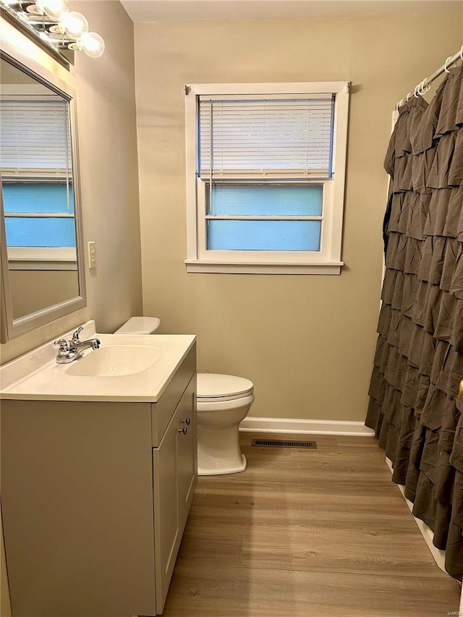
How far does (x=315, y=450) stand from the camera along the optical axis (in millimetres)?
2701

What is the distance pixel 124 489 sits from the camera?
130 cm

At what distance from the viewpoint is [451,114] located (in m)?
1.68

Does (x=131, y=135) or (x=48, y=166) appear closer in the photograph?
(x=48, y=166)

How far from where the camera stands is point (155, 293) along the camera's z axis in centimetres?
287

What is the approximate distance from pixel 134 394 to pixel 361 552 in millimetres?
1303

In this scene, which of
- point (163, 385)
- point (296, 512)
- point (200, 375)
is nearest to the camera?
point (163, 385)

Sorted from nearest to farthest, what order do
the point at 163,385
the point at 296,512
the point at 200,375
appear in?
the point at 163,385 → the point at 296,512 → the point at 200,375

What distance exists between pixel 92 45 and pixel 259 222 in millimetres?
1416

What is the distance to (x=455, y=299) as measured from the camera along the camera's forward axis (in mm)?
1635

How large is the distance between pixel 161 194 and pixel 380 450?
2.10 meters

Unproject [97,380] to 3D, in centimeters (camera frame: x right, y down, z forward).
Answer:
(-42, 22, 137)

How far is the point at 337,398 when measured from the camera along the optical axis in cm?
288

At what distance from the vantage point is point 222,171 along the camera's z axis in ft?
8.92

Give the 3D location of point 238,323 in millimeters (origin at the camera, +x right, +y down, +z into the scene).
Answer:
(45, 99, 2855)

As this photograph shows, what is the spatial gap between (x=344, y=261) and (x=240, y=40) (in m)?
1.45

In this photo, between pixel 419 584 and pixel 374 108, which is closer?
pixel 419 584

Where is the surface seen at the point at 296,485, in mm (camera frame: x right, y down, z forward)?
(346, 948, 2336)

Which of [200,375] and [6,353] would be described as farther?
[200,375]

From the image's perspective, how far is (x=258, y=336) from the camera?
2.86 m

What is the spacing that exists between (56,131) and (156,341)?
0.89 metres

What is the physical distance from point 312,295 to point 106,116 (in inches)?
61.3

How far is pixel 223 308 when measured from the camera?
2848mm
